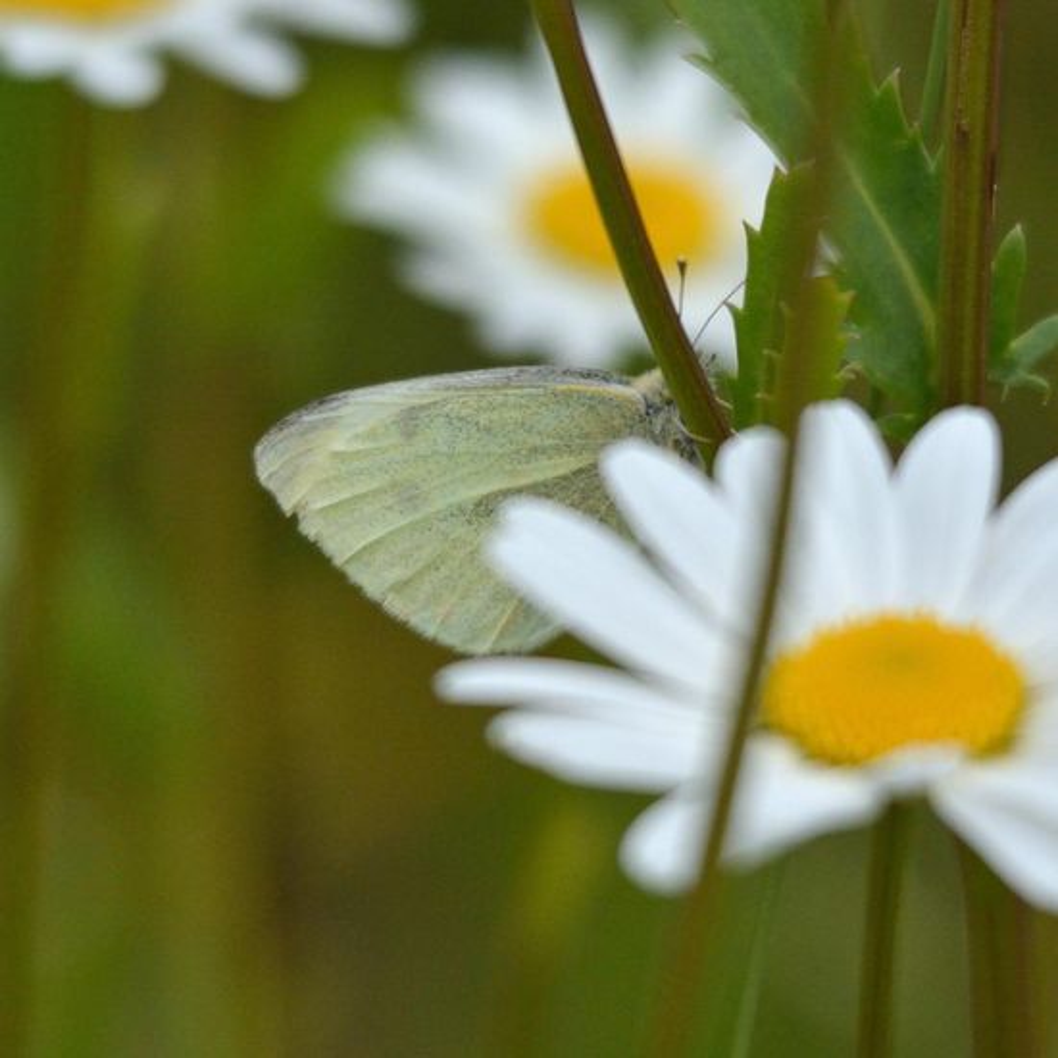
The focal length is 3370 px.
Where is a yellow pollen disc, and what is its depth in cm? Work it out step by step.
Location: (893, 689)
Edges: (764, 695), (1024, 685)
Apparent span = sqrt((1024 - 764)**2 + (695 - 685)**2) = 260 px
Actual span ~ 1.7 cm
Distance = focal length * actual span / apparent span = 3370 * 1.7 / 260 = 22.0 cm
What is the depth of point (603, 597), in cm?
21.9
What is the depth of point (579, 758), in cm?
19.6
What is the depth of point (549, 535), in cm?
21.9
